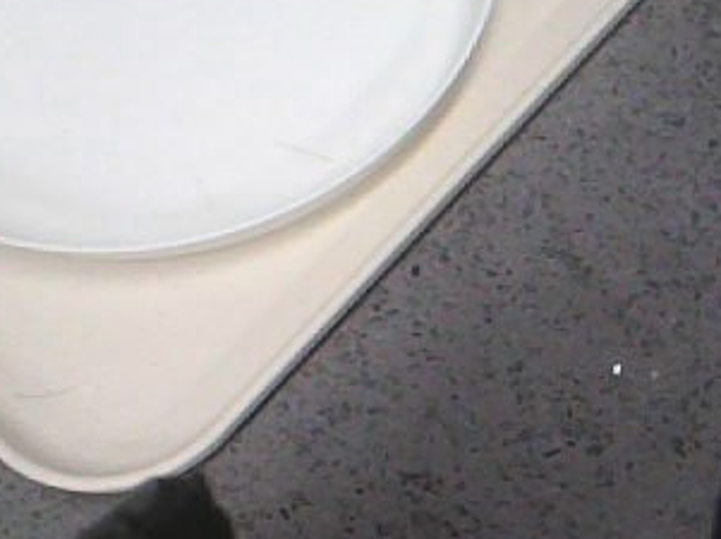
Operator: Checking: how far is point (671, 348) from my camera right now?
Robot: The camera is 270 mm from point (671, 348).
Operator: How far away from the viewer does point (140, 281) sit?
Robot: It's 291 mm away.
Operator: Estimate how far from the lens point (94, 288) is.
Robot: Estimated at 292 mm.
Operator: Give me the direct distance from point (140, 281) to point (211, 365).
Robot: roughly 29 mm
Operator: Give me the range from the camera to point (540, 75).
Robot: Looks like 301 mm.
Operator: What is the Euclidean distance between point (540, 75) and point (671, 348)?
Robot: About 80 mm, straight-line.
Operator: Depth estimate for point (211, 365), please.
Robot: 279 mm, roughly.
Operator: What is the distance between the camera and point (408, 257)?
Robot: Roughly 288 mm.
